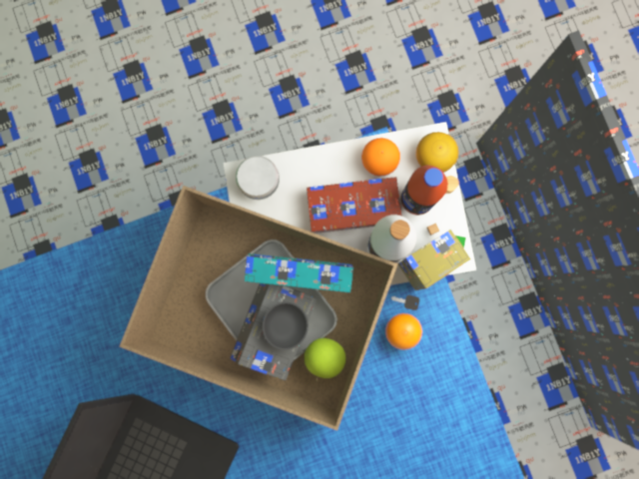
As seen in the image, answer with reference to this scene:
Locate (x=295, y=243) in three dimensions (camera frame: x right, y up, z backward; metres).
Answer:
(-0.049, -0.009, -1.300)

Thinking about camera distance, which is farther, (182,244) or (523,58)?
(523,58)

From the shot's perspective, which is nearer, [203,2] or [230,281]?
[230,281]

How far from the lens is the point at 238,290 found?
129.1 centimetres

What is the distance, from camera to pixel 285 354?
1.189 metres

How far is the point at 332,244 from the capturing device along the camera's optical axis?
1160 millimetres

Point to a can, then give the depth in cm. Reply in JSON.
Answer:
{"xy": [258, 178], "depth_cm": 128.3}

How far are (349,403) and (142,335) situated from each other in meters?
0.418

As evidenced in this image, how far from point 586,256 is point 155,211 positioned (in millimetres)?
1226

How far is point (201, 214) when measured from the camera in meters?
1.312

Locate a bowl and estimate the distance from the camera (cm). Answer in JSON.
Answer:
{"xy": [285, 325], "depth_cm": 118.2}

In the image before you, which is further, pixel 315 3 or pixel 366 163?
pixel 315 3

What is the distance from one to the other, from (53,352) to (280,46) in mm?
1177

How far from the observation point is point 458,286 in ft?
6.363

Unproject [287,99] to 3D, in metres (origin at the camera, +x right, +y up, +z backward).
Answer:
(-0.100, 0.433, -2.012)

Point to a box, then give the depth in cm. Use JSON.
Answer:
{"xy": [434, 260], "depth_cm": 113.0}

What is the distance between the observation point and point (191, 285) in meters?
1.298

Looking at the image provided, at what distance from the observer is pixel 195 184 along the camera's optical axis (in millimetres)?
1994

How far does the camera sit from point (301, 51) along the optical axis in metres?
2.026

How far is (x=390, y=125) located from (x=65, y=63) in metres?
1.036
